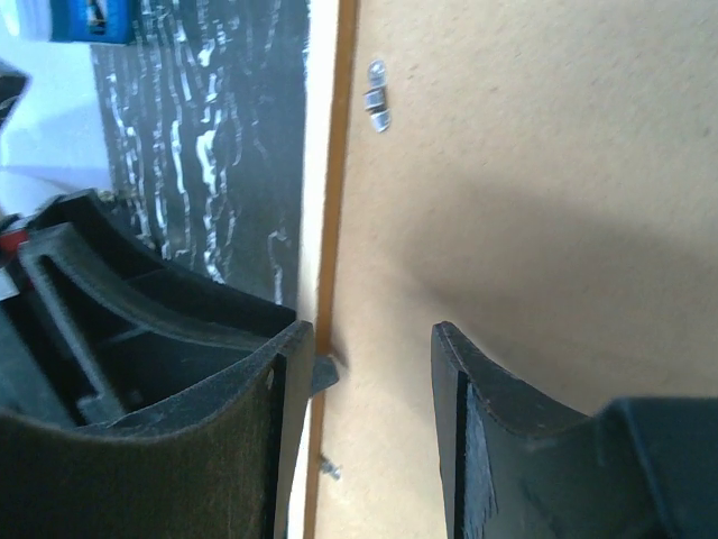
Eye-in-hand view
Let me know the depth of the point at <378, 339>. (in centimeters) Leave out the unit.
19.9
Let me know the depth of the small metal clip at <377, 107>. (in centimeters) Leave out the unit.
16.9
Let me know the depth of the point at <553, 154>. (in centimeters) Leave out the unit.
12.2
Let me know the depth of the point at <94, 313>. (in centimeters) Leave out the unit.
16.7
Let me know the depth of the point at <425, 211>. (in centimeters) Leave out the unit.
16.2
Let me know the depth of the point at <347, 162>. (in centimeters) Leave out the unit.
18.9
